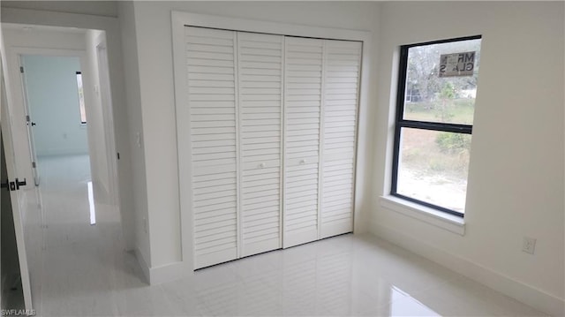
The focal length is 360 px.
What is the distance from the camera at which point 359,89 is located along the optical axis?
11.3 ft

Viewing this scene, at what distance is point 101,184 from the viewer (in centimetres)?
554

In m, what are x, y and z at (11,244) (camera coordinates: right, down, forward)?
(-1.90, 0.60, 2.52)

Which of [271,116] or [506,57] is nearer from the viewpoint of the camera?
[506,57]

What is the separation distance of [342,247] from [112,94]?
245cm

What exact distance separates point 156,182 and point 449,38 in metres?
2.51

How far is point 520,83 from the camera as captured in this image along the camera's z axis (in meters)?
2.41

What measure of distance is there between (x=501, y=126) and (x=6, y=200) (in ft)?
11.1

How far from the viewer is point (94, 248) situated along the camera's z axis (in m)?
3.33

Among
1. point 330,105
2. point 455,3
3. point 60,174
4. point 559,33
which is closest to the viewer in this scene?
point 559,33

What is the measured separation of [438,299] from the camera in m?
2.53

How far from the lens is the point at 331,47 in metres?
3.21

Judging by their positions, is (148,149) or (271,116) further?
(271,116)

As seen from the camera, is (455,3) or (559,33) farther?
(455,3)

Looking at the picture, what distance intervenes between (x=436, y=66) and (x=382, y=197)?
1307 millimetres

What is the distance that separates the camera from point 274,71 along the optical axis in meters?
2.97

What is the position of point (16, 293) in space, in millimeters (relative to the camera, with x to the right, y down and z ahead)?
(-1890, 959, 2561)

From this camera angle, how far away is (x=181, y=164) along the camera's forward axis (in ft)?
8.73

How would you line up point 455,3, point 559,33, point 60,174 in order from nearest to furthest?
point 559,33 → point 455,3 → point 60,174

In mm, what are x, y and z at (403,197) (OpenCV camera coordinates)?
(1166, 373, 3465)

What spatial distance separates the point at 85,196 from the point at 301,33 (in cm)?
385

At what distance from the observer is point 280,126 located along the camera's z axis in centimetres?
309

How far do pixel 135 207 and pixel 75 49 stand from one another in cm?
373
